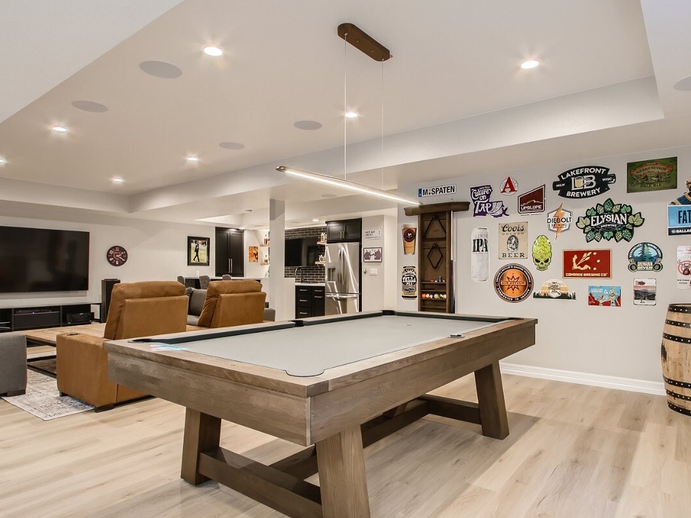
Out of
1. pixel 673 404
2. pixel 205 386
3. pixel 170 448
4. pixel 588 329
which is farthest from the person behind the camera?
pixel 588 329

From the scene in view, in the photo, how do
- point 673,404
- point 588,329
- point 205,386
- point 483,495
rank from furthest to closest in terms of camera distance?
1. point 588,329
2. point 673,404
3. point 483,495
4. point 205,386

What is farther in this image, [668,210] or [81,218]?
[81,218]

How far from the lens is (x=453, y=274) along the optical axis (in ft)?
17.3

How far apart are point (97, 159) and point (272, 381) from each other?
18.1 ft

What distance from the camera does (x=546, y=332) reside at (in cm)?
465

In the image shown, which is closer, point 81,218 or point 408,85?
point 408,85

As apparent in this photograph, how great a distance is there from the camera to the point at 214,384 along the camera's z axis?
168 cm

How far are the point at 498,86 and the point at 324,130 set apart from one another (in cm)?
182

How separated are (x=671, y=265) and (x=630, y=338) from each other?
763 millimetres

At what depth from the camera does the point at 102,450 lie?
9.45ft

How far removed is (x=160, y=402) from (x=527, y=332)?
3.11m

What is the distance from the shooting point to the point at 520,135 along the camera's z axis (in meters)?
3.83

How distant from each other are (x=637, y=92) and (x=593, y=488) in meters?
2.76

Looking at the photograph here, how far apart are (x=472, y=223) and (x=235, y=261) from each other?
24.5ft

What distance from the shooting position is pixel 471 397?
12.9ft

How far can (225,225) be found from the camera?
11085 mm

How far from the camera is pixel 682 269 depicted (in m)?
3.91

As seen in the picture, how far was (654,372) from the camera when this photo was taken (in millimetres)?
4029

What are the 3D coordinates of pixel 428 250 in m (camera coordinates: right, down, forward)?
(1.03, -0.11, 5.51)

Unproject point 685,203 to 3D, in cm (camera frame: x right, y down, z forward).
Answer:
(302, -49, 392)

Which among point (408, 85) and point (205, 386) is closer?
point (205, 386)

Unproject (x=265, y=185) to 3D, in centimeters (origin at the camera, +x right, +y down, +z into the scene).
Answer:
(-105, -98, 603)
